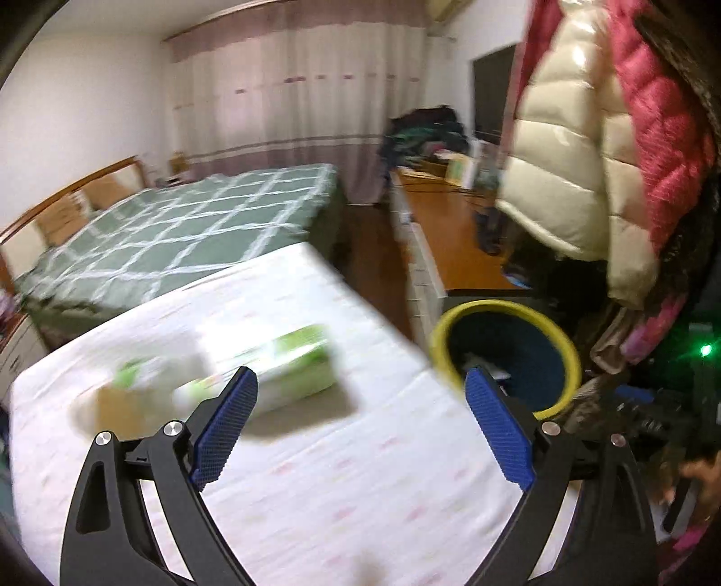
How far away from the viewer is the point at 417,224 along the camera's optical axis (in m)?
1.08

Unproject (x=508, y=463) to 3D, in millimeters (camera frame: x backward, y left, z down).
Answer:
(-66, -47, 52)

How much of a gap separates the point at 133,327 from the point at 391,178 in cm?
206.1

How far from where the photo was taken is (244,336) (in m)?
0.32

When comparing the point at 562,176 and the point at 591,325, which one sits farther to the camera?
the point at 591,325

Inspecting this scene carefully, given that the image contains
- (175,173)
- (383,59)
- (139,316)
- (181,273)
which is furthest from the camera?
(175,173)

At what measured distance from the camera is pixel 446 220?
1087 mm

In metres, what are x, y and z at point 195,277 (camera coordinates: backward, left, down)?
(-0.753, 0.501, -0.060)

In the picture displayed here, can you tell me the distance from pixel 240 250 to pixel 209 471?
0.89 metres

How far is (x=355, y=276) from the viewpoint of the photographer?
189.9 cm

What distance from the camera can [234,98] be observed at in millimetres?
2228

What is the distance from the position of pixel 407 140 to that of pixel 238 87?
6.546 feet

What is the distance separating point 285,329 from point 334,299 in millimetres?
76

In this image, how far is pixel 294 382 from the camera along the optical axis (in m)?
0.22

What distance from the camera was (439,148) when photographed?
1820mm

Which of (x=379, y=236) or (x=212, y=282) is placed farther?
(x=379, y=236)

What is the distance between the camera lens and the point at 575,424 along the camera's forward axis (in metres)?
0.45

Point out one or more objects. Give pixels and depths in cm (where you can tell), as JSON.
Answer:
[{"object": "wooden low cabinet", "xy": [451, 235], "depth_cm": 97.1}, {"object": "white-clothed table", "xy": [361, 473], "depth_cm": 19.0}, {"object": "tan disc", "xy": [113, 406]}, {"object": "green checked cover", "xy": [180, 226], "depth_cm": 118.1}, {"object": "blurred green-and-white carton", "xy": [293, 365], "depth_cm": 22.0}]
